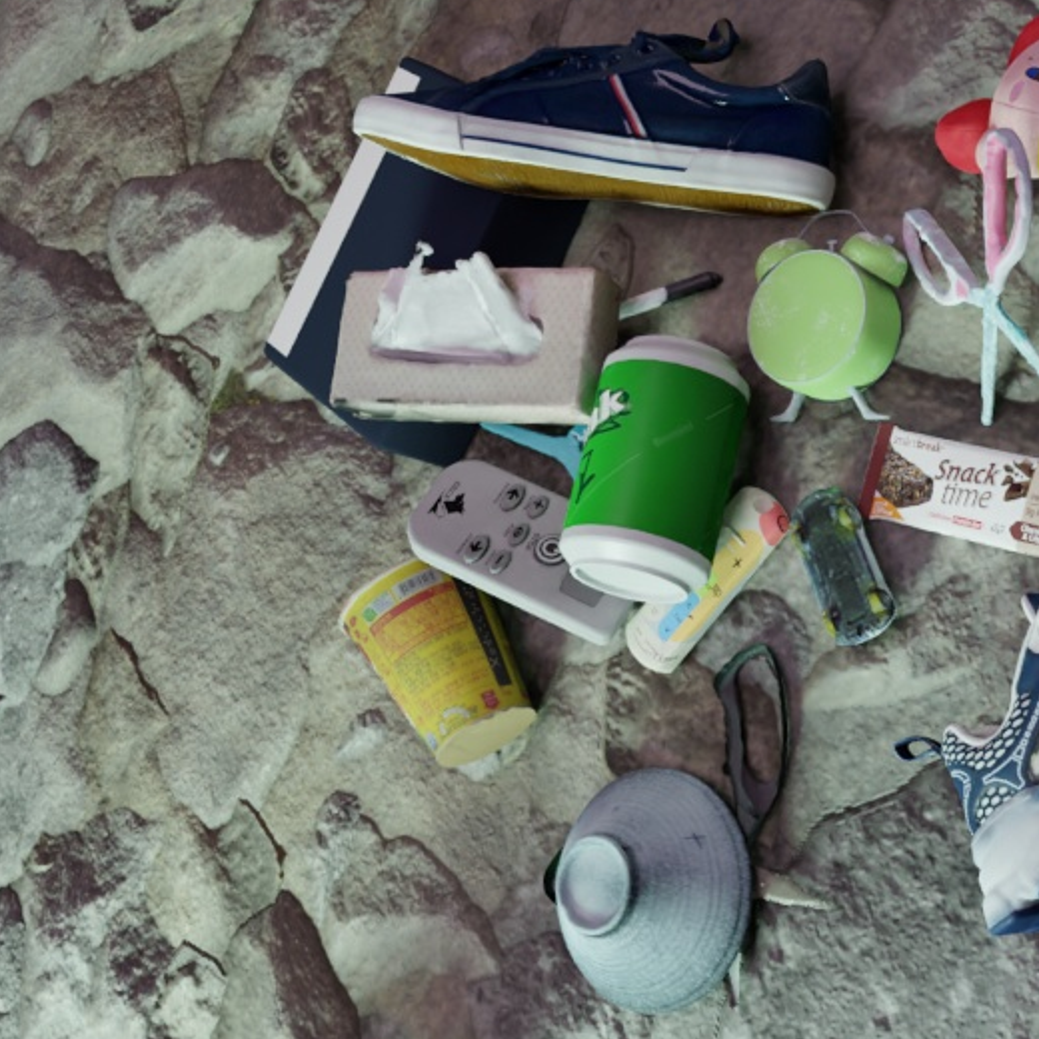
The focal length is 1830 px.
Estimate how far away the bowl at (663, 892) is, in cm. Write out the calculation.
Edges: (649, 768), (649, 1015)
Real size across the line of sight ≈ 13.8 cm
Size in the image = 1015 - 768 = 247 px
Depth = focal length * real size / size in the image = 1830 * 13.8 / 247 = 102.2 cm
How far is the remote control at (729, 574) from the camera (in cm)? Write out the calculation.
Edges: (775, 499), (638, 662)
Real size across the line of sight ≈ 12.5 cm
Size in the image = sqrt((775 - 638)^2 + (662 - 499)^2) = 213 px
Depth = focal length * real size / size in the image = 1830 * 12.5 / 213 = 107.4 cm
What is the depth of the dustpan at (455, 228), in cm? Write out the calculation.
Edges: (461, 81), (308, 394)
Real size across the line of sight ≈ 23.2 cm
Size in the image = sqrt((461 - 308)^2 + (394 - 81)^2) = 348 px
Depth = focal length * real size / size in the image = 1830 * 23.2 / 348 = 122.0 cm
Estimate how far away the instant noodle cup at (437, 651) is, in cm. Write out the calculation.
Edges: (388, 570), (511, 750)
Real size across the line of sight ≈ 13.6 cm
Size in the image = sqrt((511 - 388)^2 + (750 - 570)^2) = 218 px
Depth = focal length * real size / size in the image = 1830 * 13.6 / 218 = 114.2 cm
